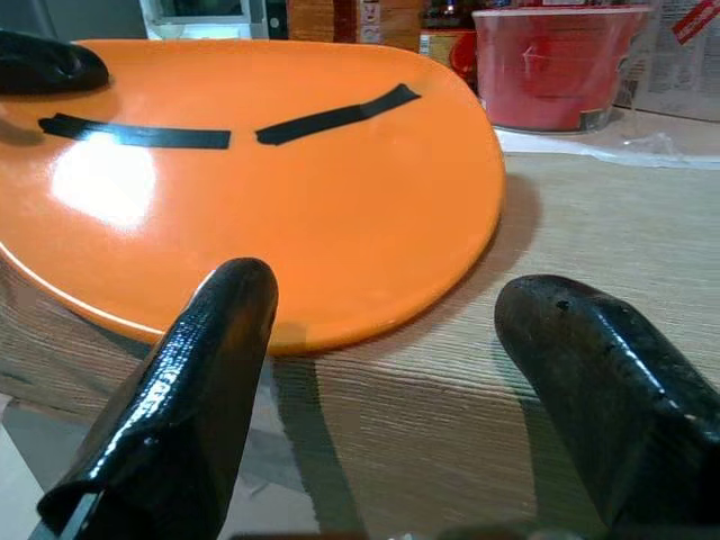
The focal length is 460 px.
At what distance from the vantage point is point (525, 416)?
101mm

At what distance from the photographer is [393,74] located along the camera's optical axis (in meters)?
0.25

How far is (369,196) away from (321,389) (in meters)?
0.08

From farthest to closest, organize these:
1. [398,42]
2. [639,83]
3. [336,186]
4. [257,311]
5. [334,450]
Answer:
[398,42] → [639,83] → [336,186] → [334,450] → [257,311]

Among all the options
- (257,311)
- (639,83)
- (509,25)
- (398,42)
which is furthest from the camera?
(398,42)

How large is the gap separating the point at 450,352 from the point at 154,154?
5.89 inches

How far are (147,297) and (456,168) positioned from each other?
124 mm

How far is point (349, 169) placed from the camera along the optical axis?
189mm

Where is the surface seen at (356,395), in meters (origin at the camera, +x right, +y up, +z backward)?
(-0.001, -0.033, -0.114)

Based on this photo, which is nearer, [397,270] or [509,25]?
[397,270]

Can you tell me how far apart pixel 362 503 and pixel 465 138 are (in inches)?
5.85

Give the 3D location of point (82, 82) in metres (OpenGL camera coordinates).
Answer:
(-0.134, 0.088, -0.219)

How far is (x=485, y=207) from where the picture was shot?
0.17 m

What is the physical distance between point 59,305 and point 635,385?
15.0 cm

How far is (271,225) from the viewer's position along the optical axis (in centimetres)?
15.9

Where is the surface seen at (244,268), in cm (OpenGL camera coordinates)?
(-2.3, -0.1, -9.2)

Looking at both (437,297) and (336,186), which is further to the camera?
(336,186)

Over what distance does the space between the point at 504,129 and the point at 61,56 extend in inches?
11.61

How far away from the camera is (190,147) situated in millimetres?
197

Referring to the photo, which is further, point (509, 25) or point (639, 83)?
point (639, 83)

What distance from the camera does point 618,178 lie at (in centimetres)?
24.2

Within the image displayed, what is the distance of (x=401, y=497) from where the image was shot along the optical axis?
0.13 metres

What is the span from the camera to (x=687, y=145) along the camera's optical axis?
0.31 metres
